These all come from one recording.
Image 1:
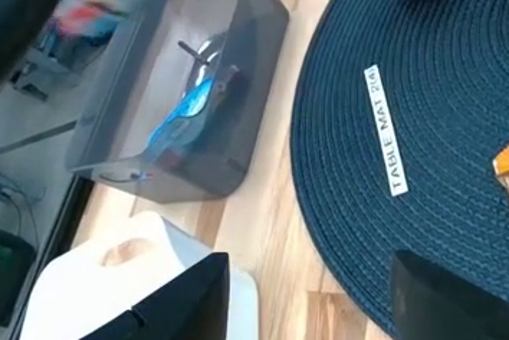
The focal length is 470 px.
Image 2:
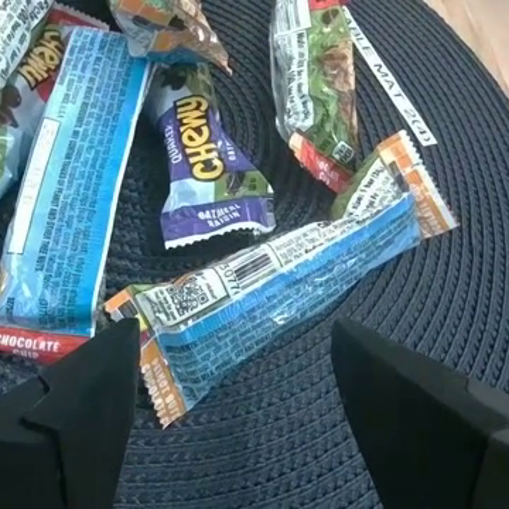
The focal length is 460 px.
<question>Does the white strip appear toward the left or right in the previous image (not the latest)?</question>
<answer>Right.</answer>
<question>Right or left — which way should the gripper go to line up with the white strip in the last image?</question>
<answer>Left.</answer>
